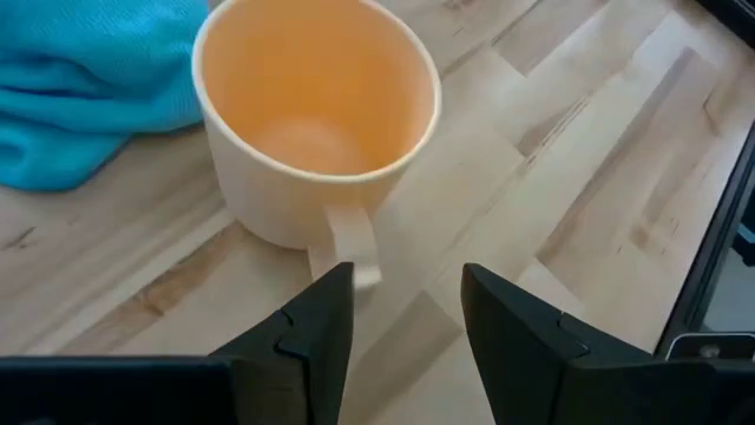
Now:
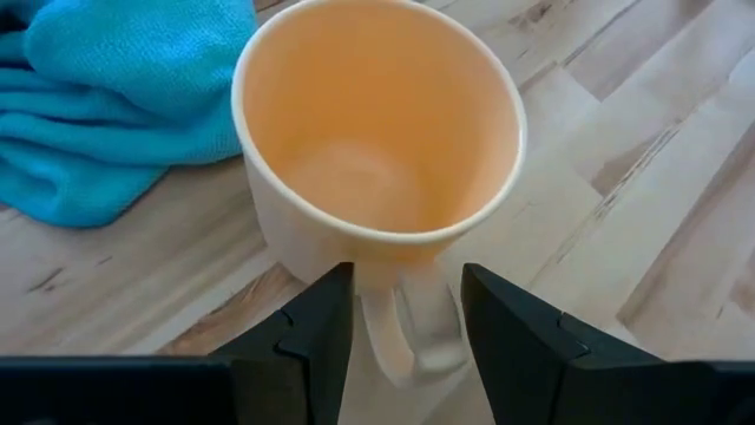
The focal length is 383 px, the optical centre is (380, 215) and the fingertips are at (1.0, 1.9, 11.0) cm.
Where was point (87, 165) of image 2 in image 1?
[52, 133]
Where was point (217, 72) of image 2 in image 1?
[173, 46]
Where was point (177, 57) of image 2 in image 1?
[134, 31]
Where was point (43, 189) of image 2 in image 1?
[9, 155]
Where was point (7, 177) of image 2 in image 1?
out of view
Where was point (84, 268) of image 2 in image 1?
[54, 227]
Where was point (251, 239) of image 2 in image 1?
[212, 198]
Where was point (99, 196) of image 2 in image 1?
[65, 162]
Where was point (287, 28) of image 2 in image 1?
[237, 15]
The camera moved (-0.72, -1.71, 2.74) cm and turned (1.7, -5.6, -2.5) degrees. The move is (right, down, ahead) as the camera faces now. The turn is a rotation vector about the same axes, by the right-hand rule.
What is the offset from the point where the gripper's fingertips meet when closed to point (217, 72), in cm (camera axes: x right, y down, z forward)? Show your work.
In image 1: (173, 46)
Lens distortion: small, but the point shifts too little to triangulate reliably
Estimated depth ≈ 15.8 cm
Right of the camera = (x - centre x) × depth / focal length = (217 - 380) × 15.8 / 383 = -6.7 cm
Down from the camera = (y - centre y) × depth / focal length = (72 - 215) × 15.8 / 383 = -5.9 cm
Offset = (right, down, depth) - fingertips = (-6.7, -5.9, 15.8) - (1.0, 1.9, 11.0) = (-7.7, -7.8, 4.8) cm
Between the fingers? no
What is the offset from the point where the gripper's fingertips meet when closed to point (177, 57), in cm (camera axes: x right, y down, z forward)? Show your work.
In image 1: (134, 31)
Lens distortion: small, but the point shifts too little to triangulate reliably
Estimated depth ≈ 15.2 cm
Right of the camera = (x - centre x) × depth / focal length = (177 - 380) × 15.2 / 383 = -8.1 cm
Down from the camera = (y - centre y) × depth / focal length = (57 - 215) × 15.2 / 383 = -6.3 cm
Offset = (right, down, depth) - fingertips = (-8.1, -6.3, 15.2) - (1.0, 1.9, 11.0) = (-9.1, -8.2, 4.2) cm
Between the fingers? no
